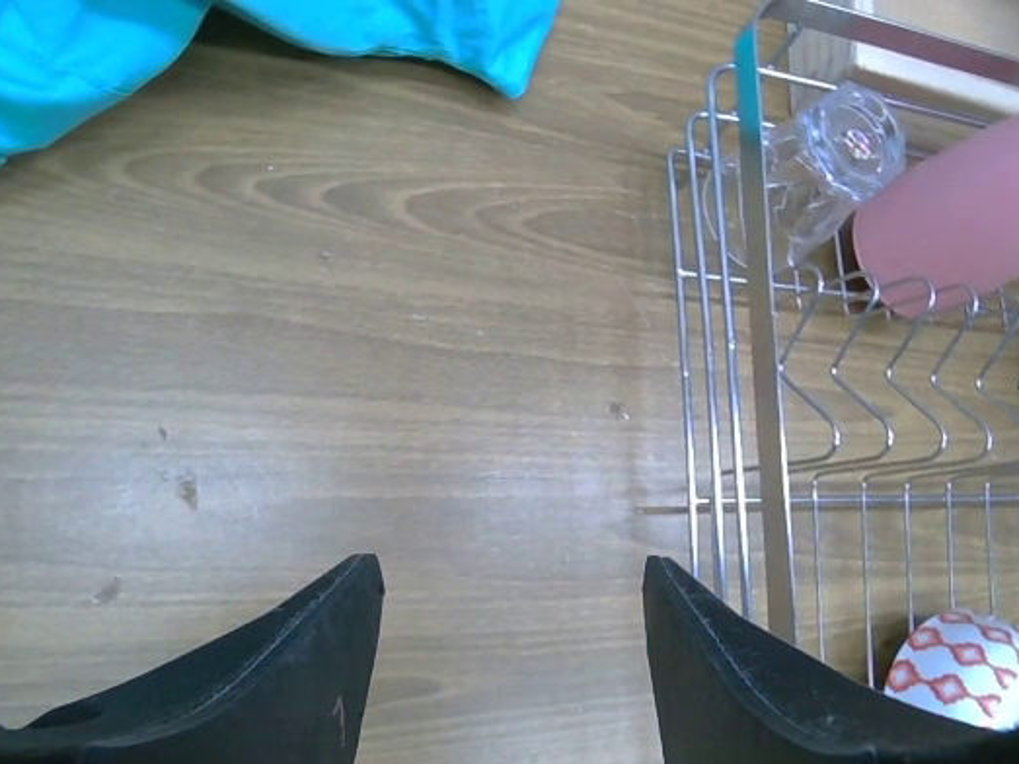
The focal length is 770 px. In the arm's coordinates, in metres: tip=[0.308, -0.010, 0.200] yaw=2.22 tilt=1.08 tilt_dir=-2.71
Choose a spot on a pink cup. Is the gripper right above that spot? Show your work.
Pink cup: pixel (1012, 195)
Spot straight below the gripper: (363, 588)
Error right in the picture ~ 0.252 m
Error up in the picture ~ 0.168 m
Picture right, in the arm's axes = (cos(yaw), sin(yaw)) = (cos(2.22), sin(2.22)) = (-0.605, 0.797)
Picture up, in the arm's axes = (-sin(yaw), cos(yaw)) = (-0.797, -0.605)
Move = error right * picture right + error up * picture up = 0.252 * (-0.605, 0.797) + 0.168 * (-0.797, -0.605) = (-0.286, 0.099) m
Goal = tip + move = (0.308, -0.010) + (-0.286, 0.099) = (0.022, 0.089) m
Distance to move = sqrt((-0.286)**2 + 0.099**2) = 0.303 m
Lined up (within 0.02 m)? 0.303 >= 0.02, so no
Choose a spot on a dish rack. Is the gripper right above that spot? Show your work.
Dish rack: pixel (891, 468)
Spot straight below the gripper: (363, 588)
Error right in the picture ~ 0.290 m
Error up in the picture ~ 0.068 m
Picture right, in the arm's axes = (cos(yaw), sin(yaw)) = (cos(2.22), sin(2.22)) = (-0.605, 0.797)
Picture up, in the arm's axes = (-sin(yaw), cos(yaw)) = (-0.797, -0.605)
Move = error right * picture right + error up * picture up = 0.290 * (-0.605, 0.797) + 0.068 * (-0.797, -0.605) = (-0.230, 0.190) m
Goal = tip + move = (0.308, -0.010) + (-0.230, 0.190) = (0.078, 0.180) m
Distance to move = sqrt((-0.230)**2 + 0.190**2) = 0.298 m
Lined up (within 0.02 m)? 0.298 >= 0.02, so no
